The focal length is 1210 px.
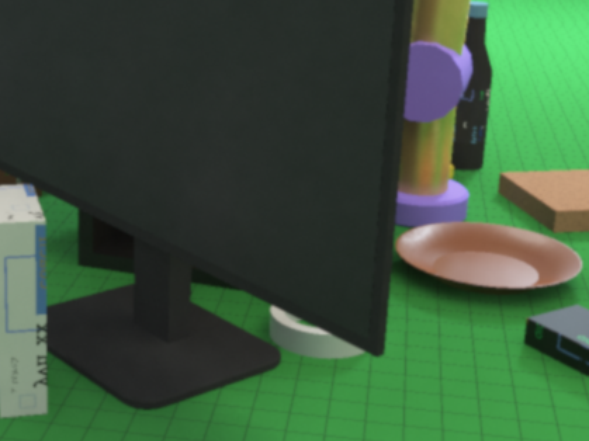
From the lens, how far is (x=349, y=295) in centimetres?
89.8

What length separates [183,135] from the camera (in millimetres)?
1013

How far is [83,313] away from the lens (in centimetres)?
115.6

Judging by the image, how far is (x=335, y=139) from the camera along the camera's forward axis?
87.8 centimetres

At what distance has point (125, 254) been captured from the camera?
1.290 m

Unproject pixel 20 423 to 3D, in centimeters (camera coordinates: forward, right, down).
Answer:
(97.0, -22.2, 16.5)

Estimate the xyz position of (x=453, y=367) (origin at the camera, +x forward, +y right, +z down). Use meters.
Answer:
(1.121, 0.144, 0.133)

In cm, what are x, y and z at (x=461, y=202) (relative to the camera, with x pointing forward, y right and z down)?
(148.6, 20.2, -2.2)

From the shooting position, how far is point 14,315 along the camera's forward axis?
949 millimetres

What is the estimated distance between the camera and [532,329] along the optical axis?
116.6 centimetres

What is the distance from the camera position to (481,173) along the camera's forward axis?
1.711 metres

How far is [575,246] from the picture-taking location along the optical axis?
144.8 cm
